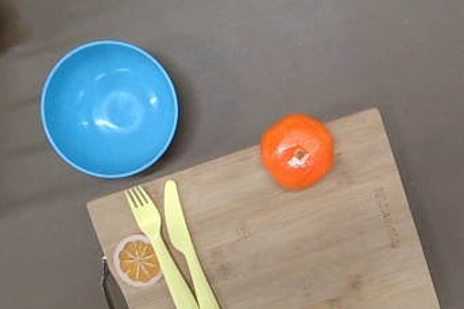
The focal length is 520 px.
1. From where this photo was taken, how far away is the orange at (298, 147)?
~19.6 inches
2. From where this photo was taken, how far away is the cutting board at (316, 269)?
~22.3 inches
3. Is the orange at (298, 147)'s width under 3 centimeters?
No
